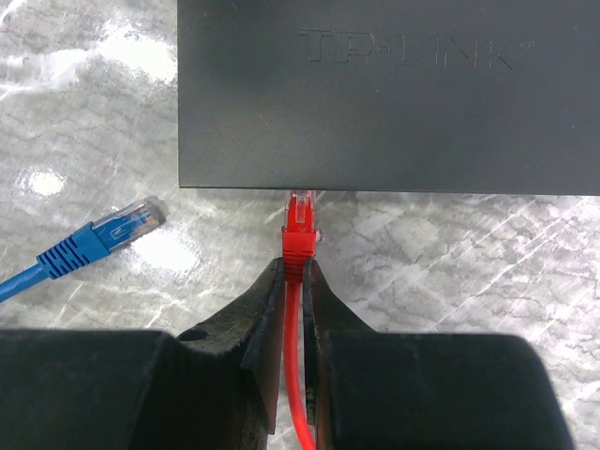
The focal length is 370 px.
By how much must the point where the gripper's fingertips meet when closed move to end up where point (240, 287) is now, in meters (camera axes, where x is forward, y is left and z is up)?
(0.008, 0.023, -0.009)

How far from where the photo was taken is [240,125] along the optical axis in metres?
0.127

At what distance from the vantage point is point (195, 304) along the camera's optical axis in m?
0.156

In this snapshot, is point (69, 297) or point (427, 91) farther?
point (69, 297)

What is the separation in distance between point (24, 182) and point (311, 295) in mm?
128

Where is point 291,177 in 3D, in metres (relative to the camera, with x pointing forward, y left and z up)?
(0.130, 0.006, 0.016)

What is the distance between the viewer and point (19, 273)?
5.88 inches

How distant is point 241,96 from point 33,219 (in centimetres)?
10.0

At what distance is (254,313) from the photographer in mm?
89

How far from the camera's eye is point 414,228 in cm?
16.1

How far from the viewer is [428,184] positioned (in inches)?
5.27

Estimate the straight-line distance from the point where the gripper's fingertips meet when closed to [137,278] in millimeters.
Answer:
66

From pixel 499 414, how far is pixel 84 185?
16.2cm

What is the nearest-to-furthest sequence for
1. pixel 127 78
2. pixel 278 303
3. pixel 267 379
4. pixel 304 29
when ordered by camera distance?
pixel 267 379 < pixel 278 303 < pixel 304 29 < pixel 127 78

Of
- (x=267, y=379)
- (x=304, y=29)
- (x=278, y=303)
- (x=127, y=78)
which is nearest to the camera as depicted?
(x=267, y=379)

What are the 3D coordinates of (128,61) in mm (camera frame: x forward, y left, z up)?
(145, 70, 64)

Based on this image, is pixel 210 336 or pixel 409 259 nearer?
pixel 210 336

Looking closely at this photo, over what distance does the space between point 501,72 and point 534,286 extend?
9.8cm

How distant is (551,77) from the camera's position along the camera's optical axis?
13.1 centimetres

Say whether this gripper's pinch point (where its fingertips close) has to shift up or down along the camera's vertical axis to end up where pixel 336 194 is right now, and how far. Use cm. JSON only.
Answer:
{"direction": "up", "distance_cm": 3.0}

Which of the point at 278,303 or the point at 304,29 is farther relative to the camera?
the point at 304,29

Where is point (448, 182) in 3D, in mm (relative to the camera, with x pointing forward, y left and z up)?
(134, -52, 15)

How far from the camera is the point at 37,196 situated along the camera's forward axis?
14.7 centimetres

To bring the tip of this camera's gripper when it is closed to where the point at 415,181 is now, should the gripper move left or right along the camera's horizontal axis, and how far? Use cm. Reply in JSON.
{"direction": "right", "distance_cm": 4.5}

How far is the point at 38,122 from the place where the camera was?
144 mm

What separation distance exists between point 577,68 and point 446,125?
52 millimetres

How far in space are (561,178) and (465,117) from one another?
44 mm
